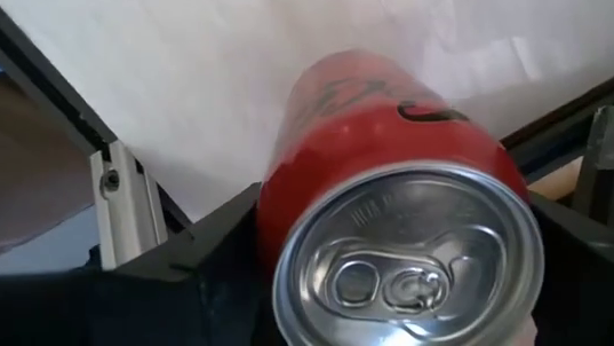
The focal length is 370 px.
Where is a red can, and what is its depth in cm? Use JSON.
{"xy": [368, 122], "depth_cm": 7.4}
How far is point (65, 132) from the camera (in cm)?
18.2
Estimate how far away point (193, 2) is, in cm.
16.6
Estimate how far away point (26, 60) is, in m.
0.168
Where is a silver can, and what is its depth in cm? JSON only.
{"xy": [409, 269], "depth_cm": 7.5}
